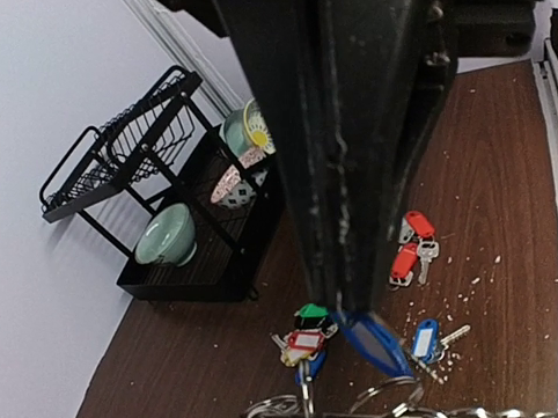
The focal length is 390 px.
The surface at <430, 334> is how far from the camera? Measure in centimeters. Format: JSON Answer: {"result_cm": 33.5}
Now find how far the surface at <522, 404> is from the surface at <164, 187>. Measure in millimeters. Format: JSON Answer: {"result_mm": 707}
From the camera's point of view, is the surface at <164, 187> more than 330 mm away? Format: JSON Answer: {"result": true}
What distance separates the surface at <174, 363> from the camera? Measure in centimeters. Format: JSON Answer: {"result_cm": 52.2}
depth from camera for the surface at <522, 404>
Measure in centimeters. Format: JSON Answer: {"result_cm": 24.4}
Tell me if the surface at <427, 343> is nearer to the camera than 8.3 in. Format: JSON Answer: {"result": false}
